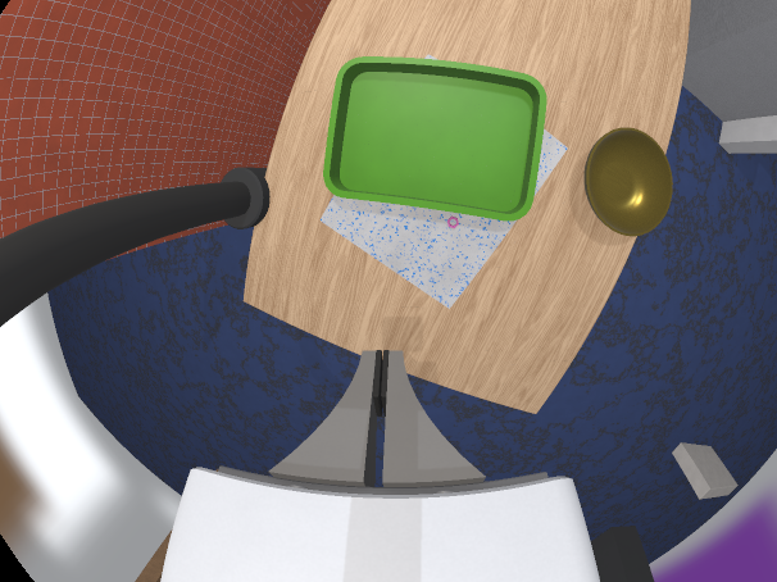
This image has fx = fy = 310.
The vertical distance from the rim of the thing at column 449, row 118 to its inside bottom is 3.2 cm.
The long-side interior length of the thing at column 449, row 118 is 22.3 cm.
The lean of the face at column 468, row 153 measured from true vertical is 90 deg.
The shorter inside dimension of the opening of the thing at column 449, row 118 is 15.5 cm.
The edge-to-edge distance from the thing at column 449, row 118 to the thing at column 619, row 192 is 5.5 cm.
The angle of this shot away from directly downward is 23 deg.
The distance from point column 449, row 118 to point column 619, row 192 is 23.7 cm.
